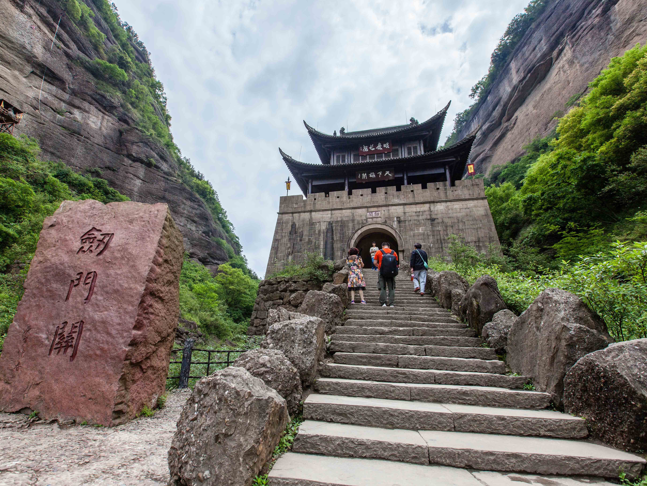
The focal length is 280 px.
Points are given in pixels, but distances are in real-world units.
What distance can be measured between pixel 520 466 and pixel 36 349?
3986mm

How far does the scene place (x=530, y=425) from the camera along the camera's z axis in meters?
2.10

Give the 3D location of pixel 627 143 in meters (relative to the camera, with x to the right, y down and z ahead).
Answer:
(9.13, -2.99, 9.03)

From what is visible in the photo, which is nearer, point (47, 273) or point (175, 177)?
point (47, 273)

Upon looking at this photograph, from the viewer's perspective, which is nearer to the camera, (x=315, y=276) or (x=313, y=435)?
(x=313, y=435)

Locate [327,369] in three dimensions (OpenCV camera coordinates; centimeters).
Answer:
(3, 128, 289)

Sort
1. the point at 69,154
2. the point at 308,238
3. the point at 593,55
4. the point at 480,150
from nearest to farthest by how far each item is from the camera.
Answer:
the point at 308,238 → the point at 69,154 → the point at 593,55 → the point at 480,150

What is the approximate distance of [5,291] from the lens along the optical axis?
6331mm

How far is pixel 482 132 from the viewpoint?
3326 centimetres

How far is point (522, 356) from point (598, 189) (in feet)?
28.8

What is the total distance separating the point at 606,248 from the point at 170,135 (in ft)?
105

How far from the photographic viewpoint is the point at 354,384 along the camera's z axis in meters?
2.61

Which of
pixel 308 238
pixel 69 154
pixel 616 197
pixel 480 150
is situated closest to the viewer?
pixel 616 197

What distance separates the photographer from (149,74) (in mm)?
27501

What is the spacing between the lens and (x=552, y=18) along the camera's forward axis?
88.7 ft

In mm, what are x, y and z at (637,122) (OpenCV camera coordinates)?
(9228, -3552, 8858)

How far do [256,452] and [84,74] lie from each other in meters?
26.8

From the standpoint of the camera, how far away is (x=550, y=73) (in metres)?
25.9

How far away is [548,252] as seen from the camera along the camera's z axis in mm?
9501

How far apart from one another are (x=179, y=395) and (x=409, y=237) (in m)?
10.5

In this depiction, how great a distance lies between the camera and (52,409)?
239cm

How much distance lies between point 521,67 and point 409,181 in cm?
2506

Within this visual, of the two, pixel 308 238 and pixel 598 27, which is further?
pixel 598 27
